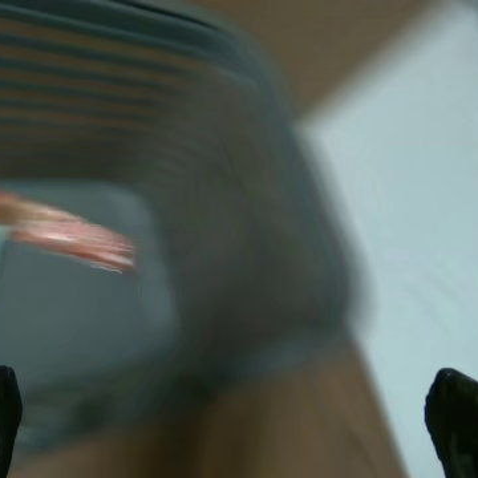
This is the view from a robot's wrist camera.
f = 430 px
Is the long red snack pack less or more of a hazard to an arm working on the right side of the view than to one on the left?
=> Less
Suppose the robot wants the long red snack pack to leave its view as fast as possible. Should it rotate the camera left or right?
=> Right
